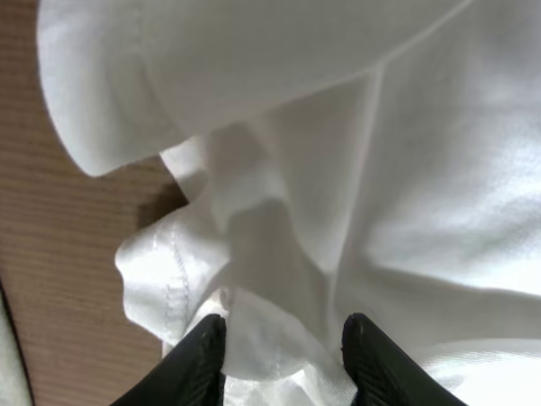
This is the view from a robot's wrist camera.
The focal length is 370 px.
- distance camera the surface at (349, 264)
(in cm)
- approximately 10.6 cm
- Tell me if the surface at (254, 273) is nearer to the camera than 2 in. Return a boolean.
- false
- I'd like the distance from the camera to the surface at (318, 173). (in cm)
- approximately 9.6 cm
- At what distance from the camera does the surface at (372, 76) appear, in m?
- approximately 0.085 m
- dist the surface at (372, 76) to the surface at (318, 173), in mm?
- approximately 27 mm
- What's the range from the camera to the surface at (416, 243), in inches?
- approximately 3.9 in
